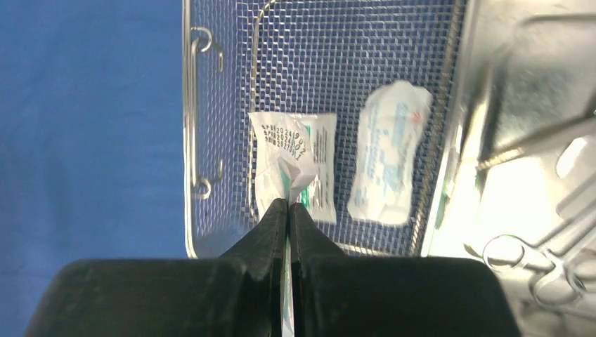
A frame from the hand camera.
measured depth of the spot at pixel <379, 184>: 0.237 meters
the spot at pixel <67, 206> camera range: 0.391 meters
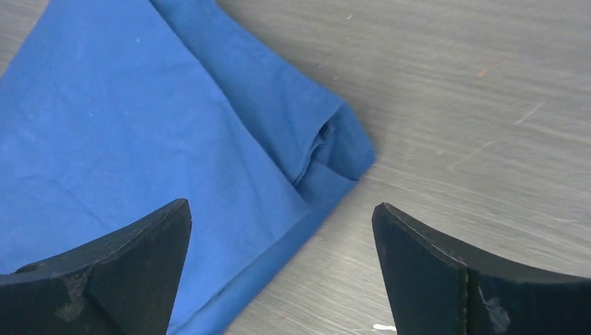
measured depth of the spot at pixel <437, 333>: 0.088 meters
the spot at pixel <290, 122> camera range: 0.270 meters
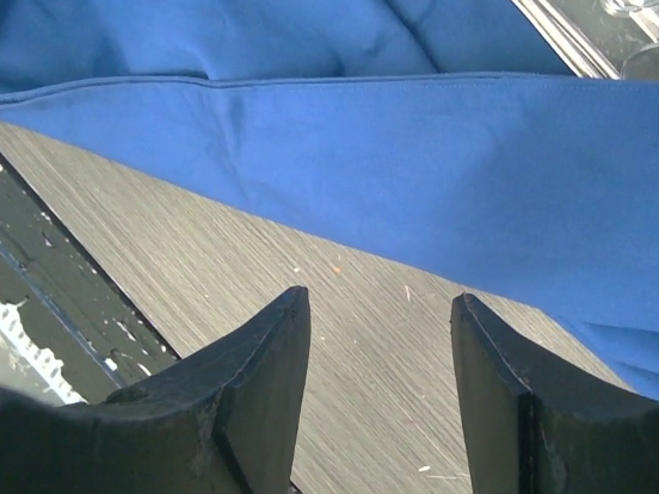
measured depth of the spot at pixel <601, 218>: 0.216 meters
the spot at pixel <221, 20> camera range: 0.270 meters
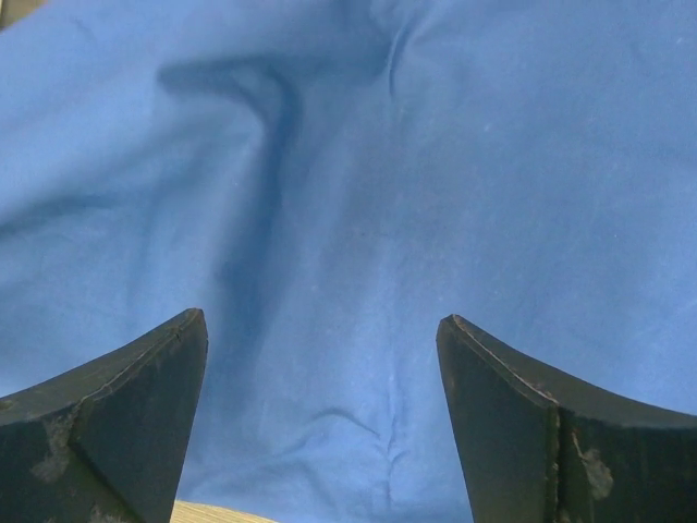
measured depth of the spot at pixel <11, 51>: 0.307 meters
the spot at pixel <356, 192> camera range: 0.289 meters
